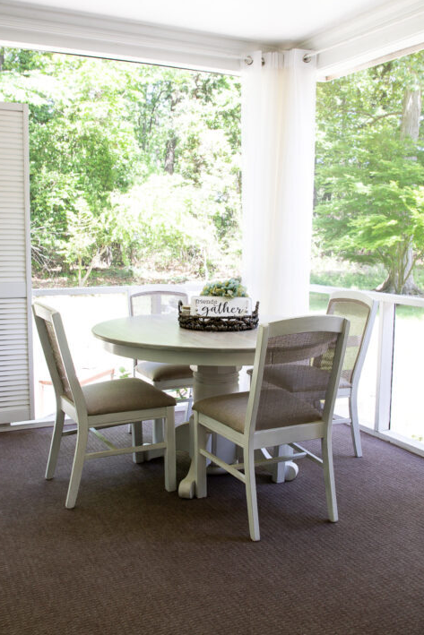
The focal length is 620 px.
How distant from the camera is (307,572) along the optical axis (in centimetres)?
235

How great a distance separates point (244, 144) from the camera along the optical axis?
14.2 ft

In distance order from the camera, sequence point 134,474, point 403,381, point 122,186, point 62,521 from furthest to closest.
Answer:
point 122,186 → point 403,381 → point 134,474 → point 62,521

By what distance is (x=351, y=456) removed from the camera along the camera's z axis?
3.60 meters

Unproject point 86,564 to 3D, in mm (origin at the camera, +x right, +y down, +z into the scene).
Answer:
(-481, 949, 2398)

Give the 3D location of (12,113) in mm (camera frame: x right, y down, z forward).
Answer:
(-1200, -1235, 3748)

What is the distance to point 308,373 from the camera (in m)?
2.61

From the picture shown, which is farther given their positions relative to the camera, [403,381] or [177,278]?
[177,278]

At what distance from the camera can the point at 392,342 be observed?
13.2ft

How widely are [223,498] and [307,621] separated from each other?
1.00 metres

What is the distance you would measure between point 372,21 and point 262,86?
2.82 ft

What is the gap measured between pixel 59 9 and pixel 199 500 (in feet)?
9.86

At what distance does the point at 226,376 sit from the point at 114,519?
885 mm

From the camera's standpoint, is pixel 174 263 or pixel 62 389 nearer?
pixel 62 389

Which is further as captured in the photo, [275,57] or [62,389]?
[275,57]

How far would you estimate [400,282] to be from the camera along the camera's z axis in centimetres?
419

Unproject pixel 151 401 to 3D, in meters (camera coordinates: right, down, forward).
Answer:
(-0.29, 0.40, 2.97)

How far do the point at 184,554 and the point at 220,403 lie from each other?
66 cm

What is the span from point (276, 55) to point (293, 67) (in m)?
0.18

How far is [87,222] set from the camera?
7.57 m

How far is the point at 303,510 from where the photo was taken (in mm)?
2887

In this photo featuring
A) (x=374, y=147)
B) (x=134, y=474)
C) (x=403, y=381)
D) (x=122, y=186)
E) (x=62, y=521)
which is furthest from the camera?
(x=122, y=186)

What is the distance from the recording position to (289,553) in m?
2.49
